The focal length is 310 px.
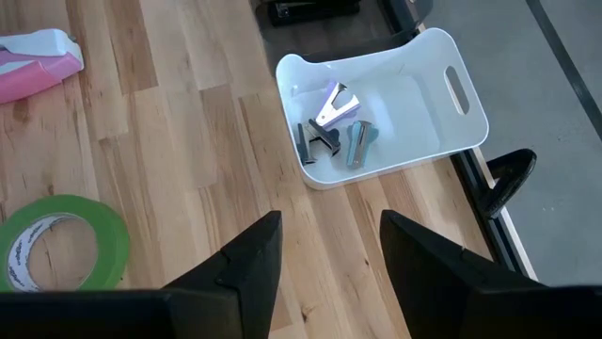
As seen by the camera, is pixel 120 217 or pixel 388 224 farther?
pixel 120 217

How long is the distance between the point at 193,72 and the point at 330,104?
17.7cm

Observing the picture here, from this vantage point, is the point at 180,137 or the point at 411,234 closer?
the point at 411,234

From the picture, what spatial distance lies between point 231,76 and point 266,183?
0.14 m

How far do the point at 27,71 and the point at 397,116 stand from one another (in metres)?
0.42

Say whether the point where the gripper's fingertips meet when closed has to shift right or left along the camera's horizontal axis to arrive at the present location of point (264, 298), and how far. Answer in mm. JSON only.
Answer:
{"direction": "left", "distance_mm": 21}

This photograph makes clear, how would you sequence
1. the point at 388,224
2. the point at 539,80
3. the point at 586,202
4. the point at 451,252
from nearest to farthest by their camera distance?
1. the point at 451,252
2. the point at 388,224
3. the point at 586,202
4. the point at 539,80

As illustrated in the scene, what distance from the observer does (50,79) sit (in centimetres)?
34.5

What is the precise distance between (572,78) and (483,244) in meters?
1.67

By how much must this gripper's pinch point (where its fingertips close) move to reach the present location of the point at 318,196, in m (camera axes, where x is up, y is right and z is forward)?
(-0.012, 0.004, 0.249)

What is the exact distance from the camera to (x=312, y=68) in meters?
0.34

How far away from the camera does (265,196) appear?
353 millimetres

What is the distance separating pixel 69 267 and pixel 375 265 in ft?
1.08

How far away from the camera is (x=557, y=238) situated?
128.2 centimetres

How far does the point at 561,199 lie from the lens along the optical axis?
1.33 meters

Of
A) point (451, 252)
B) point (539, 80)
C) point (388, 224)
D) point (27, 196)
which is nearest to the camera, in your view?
point (451, 252)

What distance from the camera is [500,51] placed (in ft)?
4.89

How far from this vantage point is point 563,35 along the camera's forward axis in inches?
61.13

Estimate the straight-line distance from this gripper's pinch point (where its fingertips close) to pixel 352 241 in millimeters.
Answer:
252

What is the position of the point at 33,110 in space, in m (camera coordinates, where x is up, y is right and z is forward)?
(0.069, -0.319, 0.351)

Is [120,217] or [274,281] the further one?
[120,217]

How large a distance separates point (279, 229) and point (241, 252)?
0.94 inches

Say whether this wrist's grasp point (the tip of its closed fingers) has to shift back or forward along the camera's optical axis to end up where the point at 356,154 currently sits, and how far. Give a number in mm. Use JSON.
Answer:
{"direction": "forward", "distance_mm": 241}

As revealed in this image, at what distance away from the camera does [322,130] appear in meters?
0.35

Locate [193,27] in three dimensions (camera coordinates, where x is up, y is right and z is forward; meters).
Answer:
(0.186, -0.148, 0.394)

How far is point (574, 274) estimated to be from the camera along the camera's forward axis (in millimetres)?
1252

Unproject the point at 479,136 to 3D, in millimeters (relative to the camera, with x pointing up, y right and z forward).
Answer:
(35, 177, 309)
